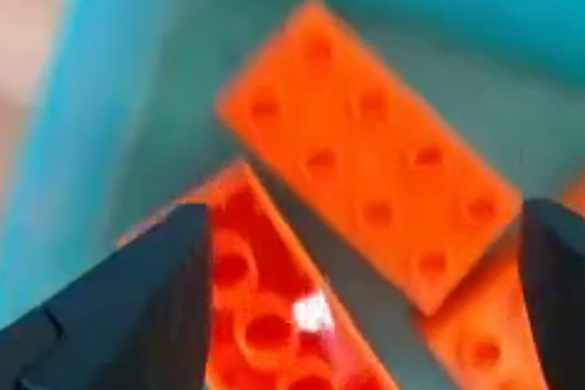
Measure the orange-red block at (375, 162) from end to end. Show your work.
Physical span ≈ 6.5 cm
Endpoints: (260, 51), (477, 262)
Span in the image = √((477 − 260)² + (262 − 51)²) = 303 px
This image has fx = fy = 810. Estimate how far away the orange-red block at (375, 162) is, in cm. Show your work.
Distance = focal length × physical span / span in the image = 810 × 6.5 / 303 = 17.4 cm
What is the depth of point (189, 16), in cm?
19.0
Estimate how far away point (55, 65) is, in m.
0.124
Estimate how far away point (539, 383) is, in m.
0.176
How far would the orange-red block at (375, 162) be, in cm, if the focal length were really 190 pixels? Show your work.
Distance = focal length × physical span / span in the image = 190 × 6.5 / 303 = 4.1 cm
